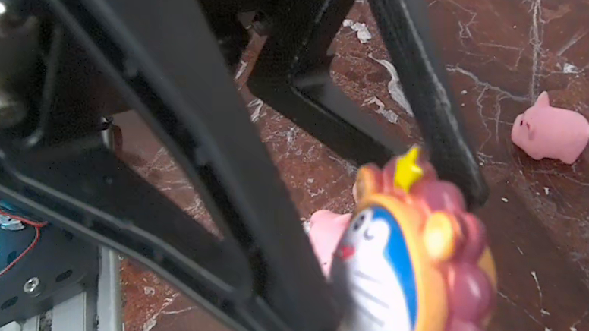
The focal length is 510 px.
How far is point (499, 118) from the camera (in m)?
0.365
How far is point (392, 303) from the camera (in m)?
0.078
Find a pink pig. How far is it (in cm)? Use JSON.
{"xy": [551, 132], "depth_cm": 31.7}
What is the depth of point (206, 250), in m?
0.088
